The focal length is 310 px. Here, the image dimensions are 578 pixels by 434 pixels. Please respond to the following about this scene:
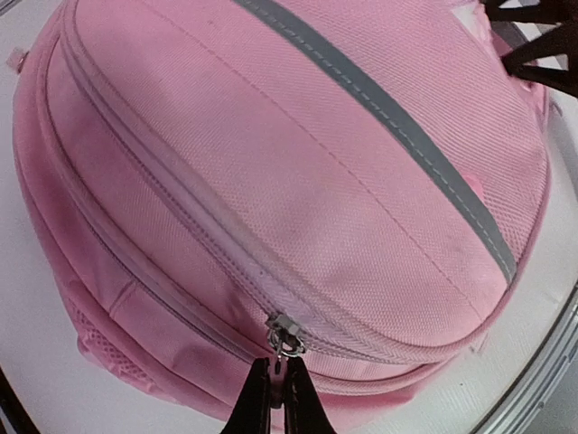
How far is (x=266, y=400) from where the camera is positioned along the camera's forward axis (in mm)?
70

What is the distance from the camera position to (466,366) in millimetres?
258

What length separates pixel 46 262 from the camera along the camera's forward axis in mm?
195

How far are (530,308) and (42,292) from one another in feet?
1.697

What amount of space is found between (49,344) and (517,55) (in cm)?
43.0

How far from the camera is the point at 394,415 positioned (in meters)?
0.239

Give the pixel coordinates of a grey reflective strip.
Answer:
[388,109]

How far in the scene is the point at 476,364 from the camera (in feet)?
0.858

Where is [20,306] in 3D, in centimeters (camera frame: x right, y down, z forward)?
(-22.0, 8.0, 18.5)

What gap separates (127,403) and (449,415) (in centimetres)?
32.1

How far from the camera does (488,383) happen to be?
264mm

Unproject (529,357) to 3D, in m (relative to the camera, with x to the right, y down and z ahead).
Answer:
(0.327, 0.192, 0.281)

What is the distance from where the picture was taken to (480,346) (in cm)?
26.4

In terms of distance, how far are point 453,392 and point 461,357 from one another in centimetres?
4.2

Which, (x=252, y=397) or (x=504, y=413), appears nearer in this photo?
(x=252, y=397)

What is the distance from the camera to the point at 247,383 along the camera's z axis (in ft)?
0.245

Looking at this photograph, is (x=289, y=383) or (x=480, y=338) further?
(x=480, y=338)

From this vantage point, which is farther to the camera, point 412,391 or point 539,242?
point 539,242
